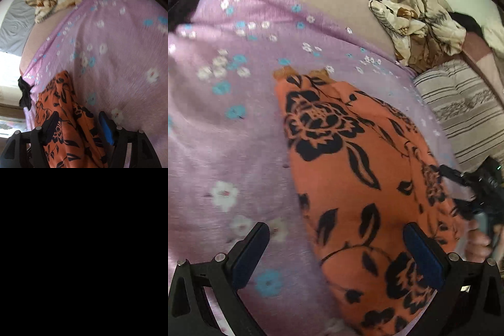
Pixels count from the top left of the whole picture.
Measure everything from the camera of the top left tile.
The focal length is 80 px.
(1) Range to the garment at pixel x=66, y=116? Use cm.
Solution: The range from the camera to the garment at pixel x=66, y=116 is 11.6 cm.
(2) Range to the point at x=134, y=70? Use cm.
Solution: The range from the camera to the point at x=134, y=70 is 9.3 cm.
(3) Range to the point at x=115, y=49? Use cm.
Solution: The range from the camera to the point at x=115, y=49 is 12.2 cm.
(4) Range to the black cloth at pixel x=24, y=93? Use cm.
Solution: The range from the camera to the black cloth at pixel x=24, y=93 is 56.2 cm.
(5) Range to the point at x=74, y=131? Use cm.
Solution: The range from the camera to the point at x=74, y=131 is 10.1 cm.
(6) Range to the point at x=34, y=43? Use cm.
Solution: The range from the camera to the point at x=34, y=43 is 38.4 cm.
